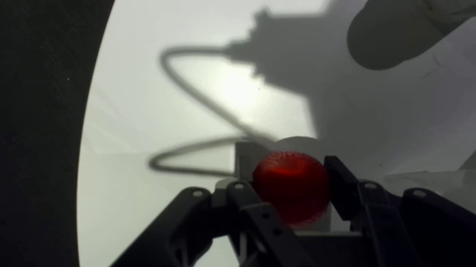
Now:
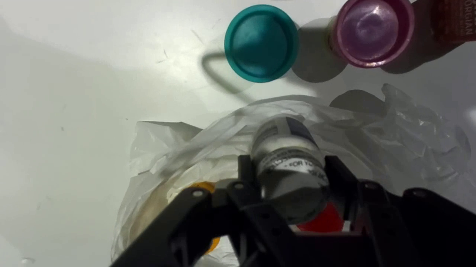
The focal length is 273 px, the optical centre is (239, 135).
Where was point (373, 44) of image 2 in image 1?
out of view
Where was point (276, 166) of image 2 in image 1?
moved
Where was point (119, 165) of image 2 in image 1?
hidden
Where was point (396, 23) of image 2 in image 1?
out of view
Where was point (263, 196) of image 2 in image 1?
moved
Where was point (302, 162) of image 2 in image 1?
moved
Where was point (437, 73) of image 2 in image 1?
out of view
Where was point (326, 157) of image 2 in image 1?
on the gripper
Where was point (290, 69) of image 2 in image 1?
out of view
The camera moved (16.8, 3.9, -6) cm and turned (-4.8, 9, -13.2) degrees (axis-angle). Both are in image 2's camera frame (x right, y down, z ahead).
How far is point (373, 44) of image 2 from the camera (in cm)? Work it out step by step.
Same point in image 1: out of view, so can't triangulate
Depth ≈ 18.6 cm
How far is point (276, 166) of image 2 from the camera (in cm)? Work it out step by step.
Same point in image 1: it moved, so can't triangulate
Depth ≈ 14.3 cm
